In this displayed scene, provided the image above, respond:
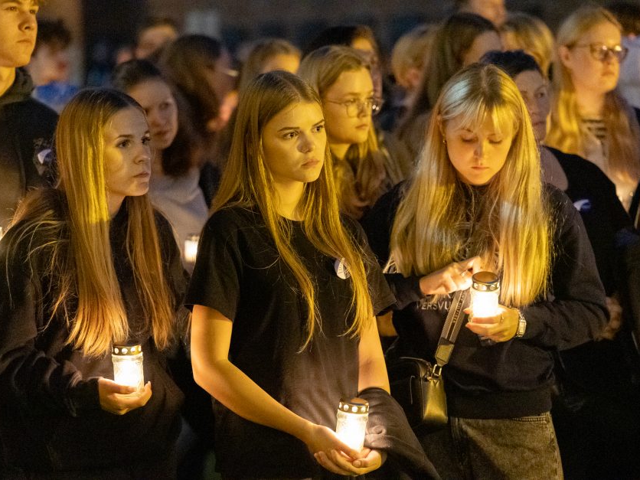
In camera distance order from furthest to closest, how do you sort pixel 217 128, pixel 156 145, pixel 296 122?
pixel 217 128, pixel 156 145, pixel 296 122

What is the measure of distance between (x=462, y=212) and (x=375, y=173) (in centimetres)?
225

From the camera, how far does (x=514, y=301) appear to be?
6.79 metres

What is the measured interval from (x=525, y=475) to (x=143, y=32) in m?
11.8

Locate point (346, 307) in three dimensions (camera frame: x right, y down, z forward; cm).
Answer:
(8, 21, 616)

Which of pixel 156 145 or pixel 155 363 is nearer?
pixel 155 363

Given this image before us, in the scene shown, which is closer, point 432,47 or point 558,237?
point 558,237

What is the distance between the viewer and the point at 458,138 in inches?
271

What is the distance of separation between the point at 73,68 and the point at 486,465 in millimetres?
23605

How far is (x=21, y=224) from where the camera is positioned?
20.4 ft

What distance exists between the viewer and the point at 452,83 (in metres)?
7.05

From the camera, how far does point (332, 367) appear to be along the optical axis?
6098mm

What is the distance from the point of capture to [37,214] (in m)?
6.27

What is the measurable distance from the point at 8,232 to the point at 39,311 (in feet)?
0.93

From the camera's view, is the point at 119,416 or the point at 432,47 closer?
the point at 119,416

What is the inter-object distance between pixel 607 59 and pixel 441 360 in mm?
4025

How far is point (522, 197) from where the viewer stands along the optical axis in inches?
268

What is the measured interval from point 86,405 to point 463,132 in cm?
173

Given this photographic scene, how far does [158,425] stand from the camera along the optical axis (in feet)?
21.2

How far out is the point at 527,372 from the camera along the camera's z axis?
6.79 metres

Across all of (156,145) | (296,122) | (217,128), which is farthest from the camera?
(217,128)

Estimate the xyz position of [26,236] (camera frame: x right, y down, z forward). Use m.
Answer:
(-0.91, -0.01, 6.15)

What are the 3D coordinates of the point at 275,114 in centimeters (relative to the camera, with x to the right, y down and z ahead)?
(-14, -39, 612)
